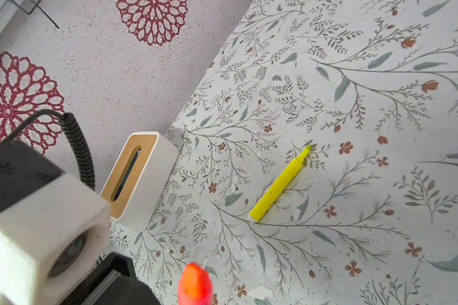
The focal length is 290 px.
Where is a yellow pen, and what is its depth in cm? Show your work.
Position in the image: (296, 163)
Edges: (252, 218), (310, 146)
Apparent span = sqrt((310 - 252)^2 + (218 - 146)^2) = 92 px
Real span: about 11.8 cm
Distance from the camera = focal length * real span / apparent span = 290 * 11.8 / 92 = 37.2 cm
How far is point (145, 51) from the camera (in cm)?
67.0
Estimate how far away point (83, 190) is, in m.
0.10
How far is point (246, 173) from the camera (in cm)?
44.8
